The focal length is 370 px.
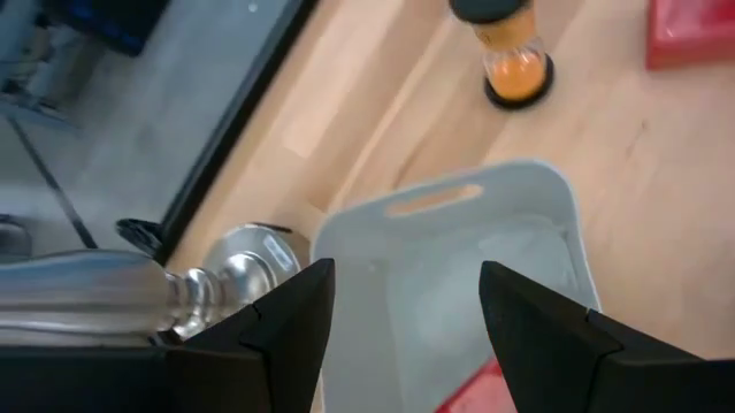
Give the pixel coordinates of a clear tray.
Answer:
(461, 276)

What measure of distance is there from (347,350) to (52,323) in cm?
14.8

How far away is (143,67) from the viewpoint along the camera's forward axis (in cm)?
229.0

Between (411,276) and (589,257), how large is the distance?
112 millimetres

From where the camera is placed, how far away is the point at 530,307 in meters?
0.076

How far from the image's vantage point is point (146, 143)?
2.084 metres

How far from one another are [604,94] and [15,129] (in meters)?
4.253

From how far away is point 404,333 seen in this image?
25.7 centimetres

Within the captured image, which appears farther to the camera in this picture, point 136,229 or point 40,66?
point 40,66

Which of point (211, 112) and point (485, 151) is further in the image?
point (211, 112)

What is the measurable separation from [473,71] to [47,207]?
3.166 m

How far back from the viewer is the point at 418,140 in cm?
29.1

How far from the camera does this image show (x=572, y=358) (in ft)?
0.208

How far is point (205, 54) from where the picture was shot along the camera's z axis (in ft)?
6.543

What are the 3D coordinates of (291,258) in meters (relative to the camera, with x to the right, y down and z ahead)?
(-0.058, 0.039, 0.284)

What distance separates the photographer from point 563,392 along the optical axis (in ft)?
0.217

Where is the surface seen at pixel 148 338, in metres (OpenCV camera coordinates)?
(-0.130, 0.078, 0.219)

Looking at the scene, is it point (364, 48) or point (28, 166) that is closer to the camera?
point (364, 48)
